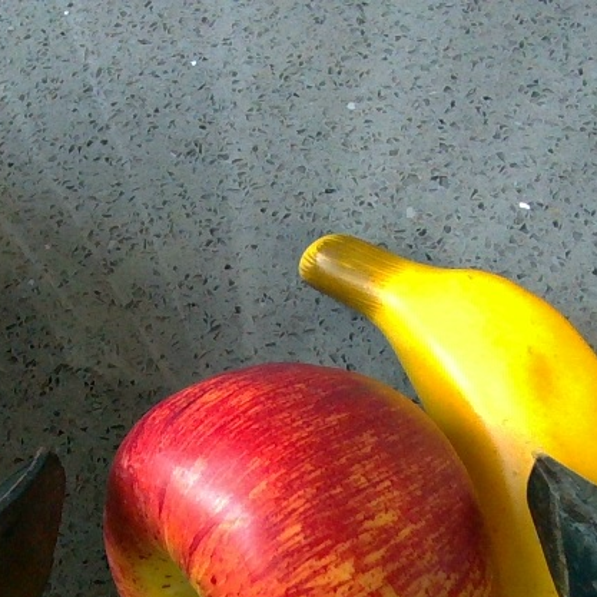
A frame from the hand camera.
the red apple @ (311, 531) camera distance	8.0 cm.
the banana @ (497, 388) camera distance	12.8 cm.
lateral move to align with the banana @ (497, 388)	4.9 cm to the right.
